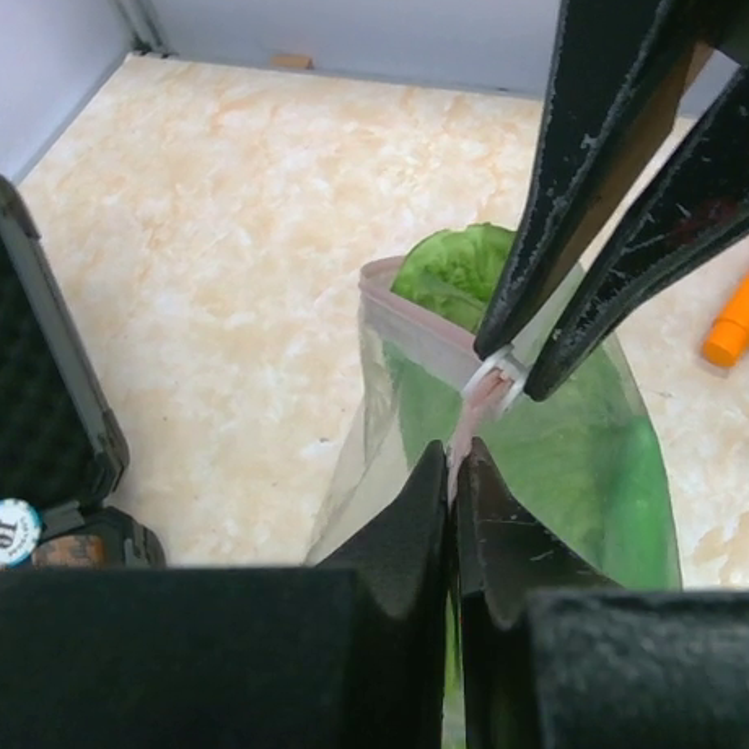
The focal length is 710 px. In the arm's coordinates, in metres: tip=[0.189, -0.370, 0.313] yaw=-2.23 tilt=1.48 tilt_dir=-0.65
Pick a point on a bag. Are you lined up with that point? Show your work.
Bag: at (409, 334)
Going straight down, the gripper lands at: (523, 698)
Gap right in the picture ≈ -0.013 m
Gap up in the picture ≈ 0.037 m
Picture right, in the arm's axes = (cos(yaw), sin(yaw)) = (cos(-2.23), sin(-2.23)) = (-0.612, -0.790)
Picture up, in the arm's axes = (-sin(yaw), cos(yaw)) = (0.790, -0.612)
Move = gap right · picture right + gap up · picture up = -0.013 · (-0.612, -0.790) + 0.037 · (0.790, -0.612) = (0.037, -0.012) m
Goal = tip + move = (0.189, -0.370) + (0.037, -0.012) = (0.226, -0.382) m
Distance to move = √(0.037² + (-0.012)²) = 0.039 m
Lined up (within 0.02 m)? 0.039 ≥ 0.02, so no
